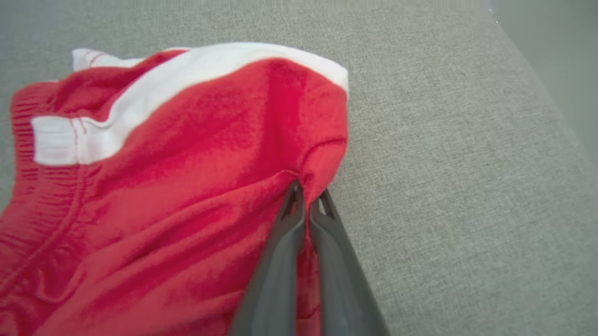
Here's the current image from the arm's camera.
Let me know the depth of pixel <355, 92>.
Around 15.0 centimeters

Can you tell how far pixel <221, 19> is from the camera?
Around 16.6 centimeters

Please tell me the depth of pixel <460, 51> as seen from the camera.
Around 17.1 centimeters

From this vantage point, how far off is pixel <317, 34>?
Around 16.6 centimeters

